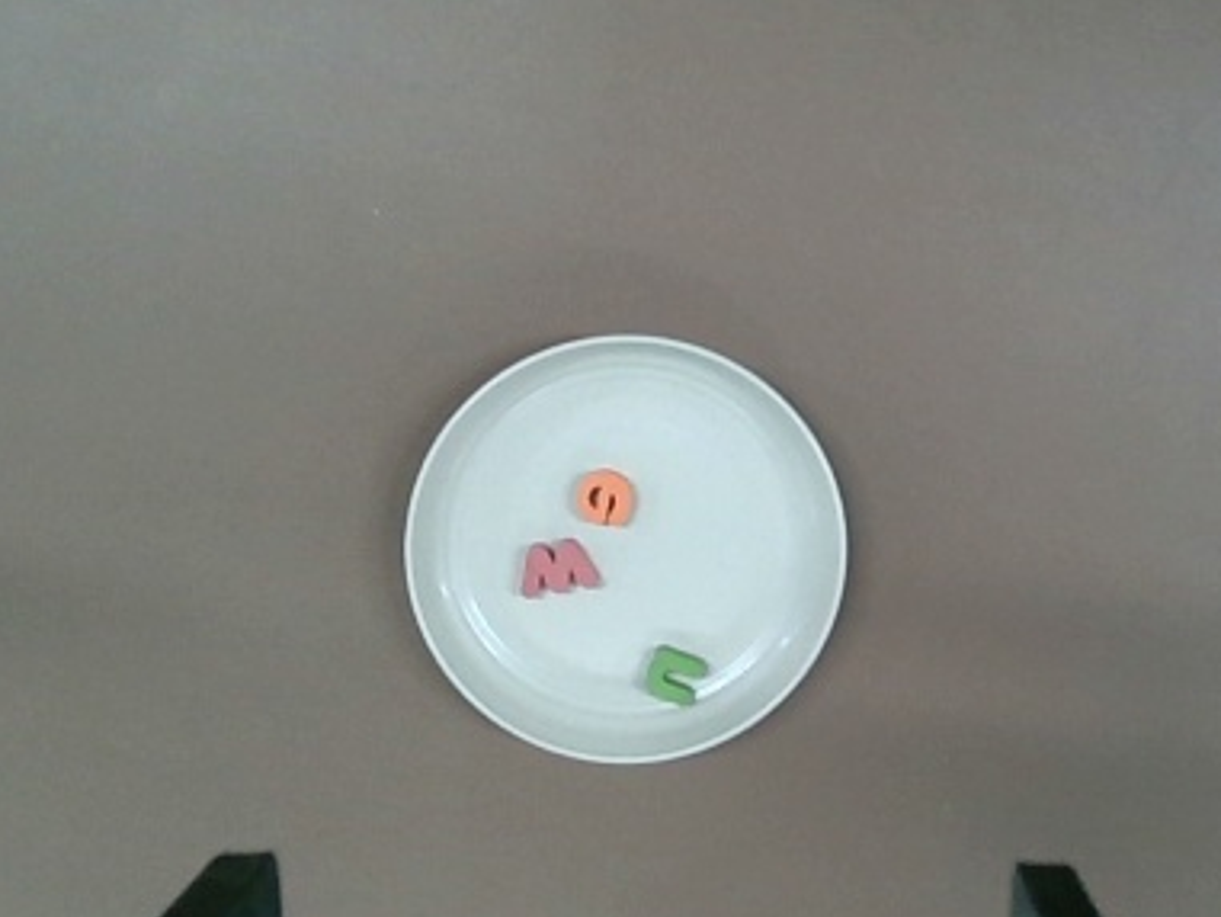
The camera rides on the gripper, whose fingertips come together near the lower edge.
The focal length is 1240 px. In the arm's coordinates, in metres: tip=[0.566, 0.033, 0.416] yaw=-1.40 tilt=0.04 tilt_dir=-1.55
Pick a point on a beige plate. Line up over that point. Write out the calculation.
Beige plate: pixel (732, 447)
Spot straight below the gripper: (669, 458)
Error right in the picture ≈ 0.028 m
Error up in the picture ≈ 0.005 m
Picture right, in the arm's axes = (cos(yaw), sin(yaw)) = (cos(-1.40), sin(-1.40)) = (0.170, -0.985)
Picture up, in the arm's axes = (-sin(yaw), cos(yaw)) = (0.985, 0.170)
Move = error right × picture right + error up × picture up = 0.028 × (0.170, -0.985) + 0.005 × (0.985, 0.170) = (0.010, -0.027) m
Target = tip + move = (0.566, 0.033) + (0.010, -0.027) = (0.576, 0.006) m
Distance to move = √(0.010² + (-0.027)²) = 0.029 m
Lined up already (within 0.02 m)? 0.029 ≥ 0.02, so no
